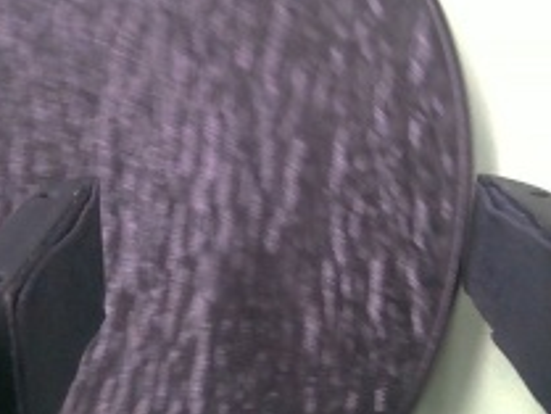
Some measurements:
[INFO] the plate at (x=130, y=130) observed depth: 154 mm.
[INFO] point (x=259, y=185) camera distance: 141 mm.
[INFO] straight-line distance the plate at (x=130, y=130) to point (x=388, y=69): 70 mm.
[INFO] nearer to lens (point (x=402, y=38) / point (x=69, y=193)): Point (x=69, y=193).
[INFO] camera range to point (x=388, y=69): 139 mm.
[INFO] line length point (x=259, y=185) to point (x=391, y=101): 37 mm.
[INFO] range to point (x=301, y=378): 132 mm.
